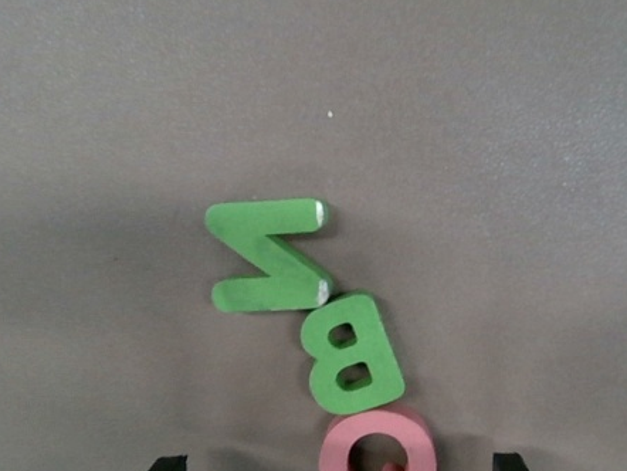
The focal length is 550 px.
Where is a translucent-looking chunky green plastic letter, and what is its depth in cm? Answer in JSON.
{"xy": [295, 283], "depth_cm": 14.9}
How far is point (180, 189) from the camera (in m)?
0.15
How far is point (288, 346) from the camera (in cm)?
15.9
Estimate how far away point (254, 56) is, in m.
0.15
